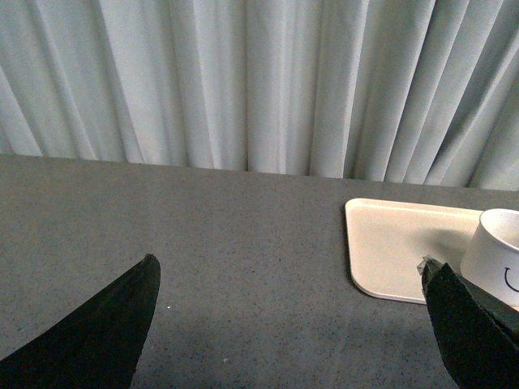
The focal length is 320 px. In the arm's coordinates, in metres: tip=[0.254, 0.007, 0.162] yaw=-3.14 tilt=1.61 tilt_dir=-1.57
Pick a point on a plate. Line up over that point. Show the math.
Plate: pixel (396, 242)
Going straight down, the gripper lands: below the image
Gap right in the image ≈ 0.207 m
Gap up in the image ≈ 0.320 m
Image right, in the arm's axes = (cos(yaw), sin(yaw)) = (cos(-3.14), sin(-3.14)) = (-1.000, -0.002)
Image up, in the arm's axes = (-sin(yaw), cos(yaw)) = (0.002, -1.000)
Move = gap right · image right + gap up · image up = 0.207 · (-1.000, -0.002) + 0.320 · (0.002, -1.000) = (-0.206, -0.320) m
Target = tip + move = (0.254, 0.007) + (-0.206, -0.320) = (0.048, -0.313) m
Length of the move = √((-0.206)² + (-0.320)²) = 0.381 m
Lined up already (within 0.02 m)? 0.381 ≥ 0.02, so no
